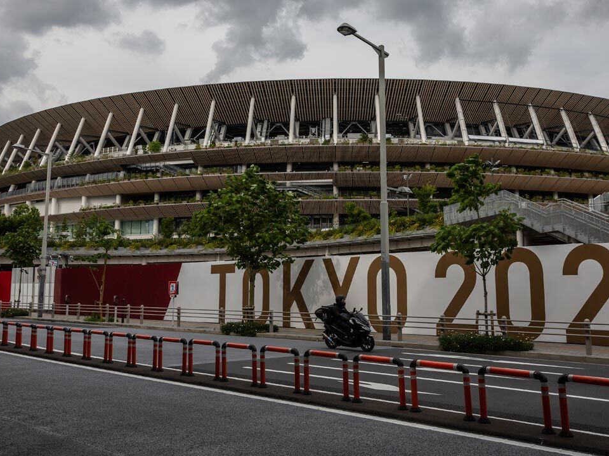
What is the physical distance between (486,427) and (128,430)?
4.66 metres

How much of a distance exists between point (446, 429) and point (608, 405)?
3475mm

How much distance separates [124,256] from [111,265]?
2719 mm

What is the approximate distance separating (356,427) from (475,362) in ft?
25.3

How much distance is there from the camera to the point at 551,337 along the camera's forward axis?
18805mm

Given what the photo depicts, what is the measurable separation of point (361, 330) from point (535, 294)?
7.00 meters

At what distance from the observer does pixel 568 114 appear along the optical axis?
225 feet

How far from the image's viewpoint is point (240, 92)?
215ft

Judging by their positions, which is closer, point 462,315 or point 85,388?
point 85,388

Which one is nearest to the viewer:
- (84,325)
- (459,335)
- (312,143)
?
(459,335)

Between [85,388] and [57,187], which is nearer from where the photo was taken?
[85,388]

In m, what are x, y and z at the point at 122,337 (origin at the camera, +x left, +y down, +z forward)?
(7.34, 4.41, 22.16)

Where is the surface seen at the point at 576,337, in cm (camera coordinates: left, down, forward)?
(-933, 378, 1823)

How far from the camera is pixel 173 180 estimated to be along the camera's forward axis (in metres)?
62.4

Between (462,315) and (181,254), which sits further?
(181,254)

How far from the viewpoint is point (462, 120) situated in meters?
63.5

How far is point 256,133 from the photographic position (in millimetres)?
66788

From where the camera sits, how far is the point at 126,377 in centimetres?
1177

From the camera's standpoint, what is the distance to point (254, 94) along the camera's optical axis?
215 feet

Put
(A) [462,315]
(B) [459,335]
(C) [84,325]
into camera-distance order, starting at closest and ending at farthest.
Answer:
(B) [459,335]
(A) [462,315]
(C) [84,325]

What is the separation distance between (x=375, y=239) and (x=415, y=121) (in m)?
36.6

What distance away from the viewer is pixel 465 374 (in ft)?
23.8

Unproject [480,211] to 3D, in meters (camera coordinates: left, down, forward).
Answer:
(-8.88, -0.85, 26.98)
